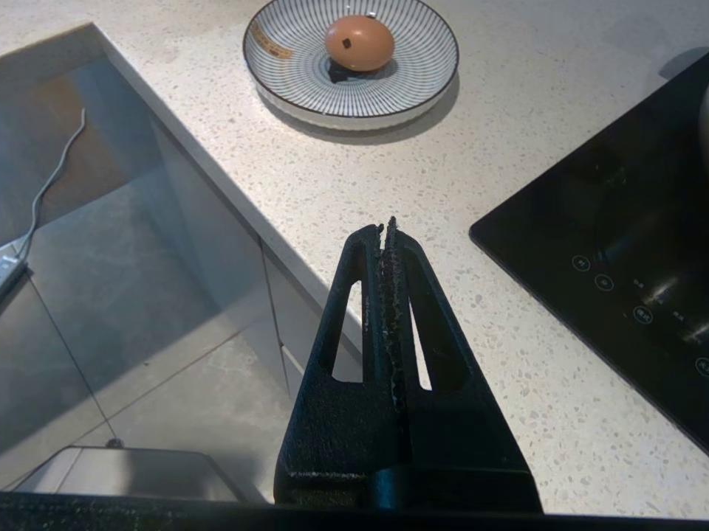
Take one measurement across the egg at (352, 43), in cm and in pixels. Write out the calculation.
True span ≈ 5.7 cm
Edge pixels: (325, 43), (394, 43)
Apparent span = 394 − 325 = 69 px
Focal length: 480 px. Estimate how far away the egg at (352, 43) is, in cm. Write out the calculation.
Depth = focal length × true span / apparent span = 480 × 5.7 / 69 = 39.7 cm
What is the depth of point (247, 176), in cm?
36.0
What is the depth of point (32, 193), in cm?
137.2
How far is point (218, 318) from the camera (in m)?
1.205
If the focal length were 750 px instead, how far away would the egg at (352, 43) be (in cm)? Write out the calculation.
Depth = focal length × true span / apparent span = 750 × 5.7 / 69 = 62.0 cm
